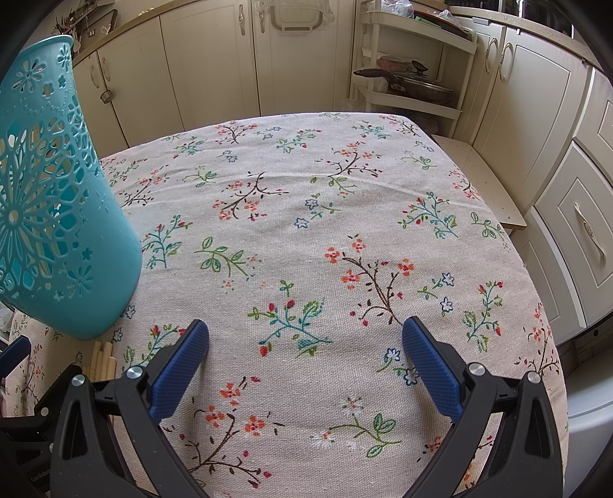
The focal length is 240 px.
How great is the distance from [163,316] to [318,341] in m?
0.09

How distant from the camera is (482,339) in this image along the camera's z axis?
0.341 feet

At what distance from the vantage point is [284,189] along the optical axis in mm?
172

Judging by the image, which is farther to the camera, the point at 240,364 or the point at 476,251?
the point at 476,251

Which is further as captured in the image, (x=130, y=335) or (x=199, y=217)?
(x=199, y=217)

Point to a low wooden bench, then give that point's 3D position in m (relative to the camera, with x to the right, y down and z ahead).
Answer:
[482,184], at (0.456, -0.193, 0.462)

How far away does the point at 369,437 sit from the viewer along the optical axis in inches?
3.25

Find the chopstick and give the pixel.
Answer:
(102, 356)

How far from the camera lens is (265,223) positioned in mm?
154

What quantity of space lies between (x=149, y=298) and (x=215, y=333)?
54 millimetres

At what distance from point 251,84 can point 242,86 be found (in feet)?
0.13

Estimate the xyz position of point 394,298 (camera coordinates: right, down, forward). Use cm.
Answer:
(4.8, 2.2, 12.3)

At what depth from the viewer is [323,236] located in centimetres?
14.8

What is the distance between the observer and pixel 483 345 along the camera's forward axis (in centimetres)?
10.2

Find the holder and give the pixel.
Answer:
(57, 214)

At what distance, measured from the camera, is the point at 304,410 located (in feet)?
0.30

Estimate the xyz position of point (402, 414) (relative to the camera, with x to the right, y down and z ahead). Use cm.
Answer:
(4.5, 7.4, 8.8)

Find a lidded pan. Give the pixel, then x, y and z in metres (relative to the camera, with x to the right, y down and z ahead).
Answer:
[414, 86], at (0.329, -0.526, 0.523)

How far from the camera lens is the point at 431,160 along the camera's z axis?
0.20 metres

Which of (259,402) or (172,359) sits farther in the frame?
(259,402)

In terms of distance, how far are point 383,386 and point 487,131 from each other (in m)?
0.80
